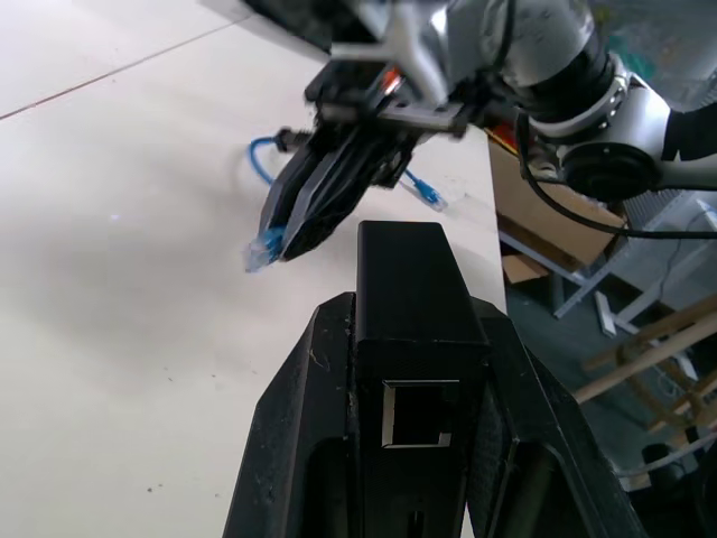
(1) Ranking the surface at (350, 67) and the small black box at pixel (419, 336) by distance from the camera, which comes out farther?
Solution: the surface at (350, 67)
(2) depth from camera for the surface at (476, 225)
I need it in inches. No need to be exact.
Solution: 18 in
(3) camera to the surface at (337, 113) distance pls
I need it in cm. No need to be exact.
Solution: 19 cm
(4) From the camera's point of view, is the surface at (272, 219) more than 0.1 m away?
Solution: yes
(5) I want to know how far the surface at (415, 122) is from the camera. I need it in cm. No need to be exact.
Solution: 19 cm
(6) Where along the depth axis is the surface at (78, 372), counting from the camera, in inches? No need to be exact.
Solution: 7 in
